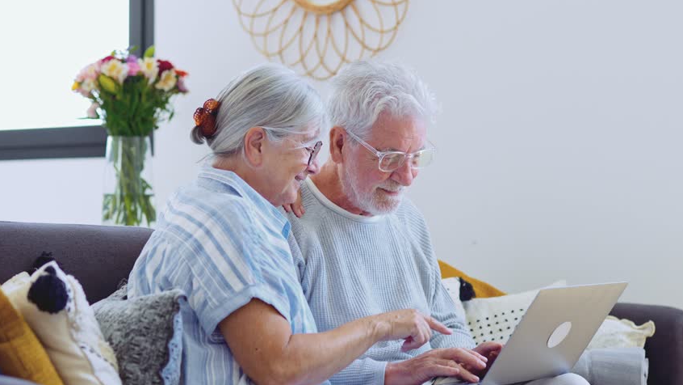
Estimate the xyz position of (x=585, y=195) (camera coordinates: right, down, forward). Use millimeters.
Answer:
(771, 9, 2445)

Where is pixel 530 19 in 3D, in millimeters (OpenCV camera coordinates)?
(613, -560, 2518)

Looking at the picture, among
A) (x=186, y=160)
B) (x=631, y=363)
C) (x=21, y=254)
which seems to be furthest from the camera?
(x=186, y=160)

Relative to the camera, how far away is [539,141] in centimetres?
251

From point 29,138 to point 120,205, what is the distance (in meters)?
1.17

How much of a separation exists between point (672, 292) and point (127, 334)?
176 cm

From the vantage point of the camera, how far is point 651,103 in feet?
7.73

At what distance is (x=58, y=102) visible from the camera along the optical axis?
3.55 metres

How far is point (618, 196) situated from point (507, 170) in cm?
36

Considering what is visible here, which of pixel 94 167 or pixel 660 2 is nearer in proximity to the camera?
pixel 660 2

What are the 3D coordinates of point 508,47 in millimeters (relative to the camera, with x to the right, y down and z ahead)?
(549, -477, 2549)

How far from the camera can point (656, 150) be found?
2352mm

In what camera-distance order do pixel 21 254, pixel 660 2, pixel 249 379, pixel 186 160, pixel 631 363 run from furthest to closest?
1. pixel 186 160
2. pixel 660 2
3. pixel 631 363
4. pixel 21 254
5. pixel 249 379

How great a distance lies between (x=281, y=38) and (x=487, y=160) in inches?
36.9

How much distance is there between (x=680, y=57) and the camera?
91.5 inches

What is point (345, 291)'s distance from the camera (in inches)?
67.2

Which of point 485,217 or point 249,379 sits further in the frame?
point 485,217

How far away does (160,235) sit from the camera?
134 cm

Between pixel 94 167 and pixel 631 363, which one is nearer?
pixel 631 363

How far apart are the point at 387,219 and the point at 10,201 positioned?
7.56ft

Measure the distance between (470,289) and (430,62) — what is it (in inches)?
34.2

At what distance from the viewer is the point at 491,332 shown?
2146mm

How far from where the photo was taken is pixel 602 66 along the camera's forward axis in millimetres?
2422
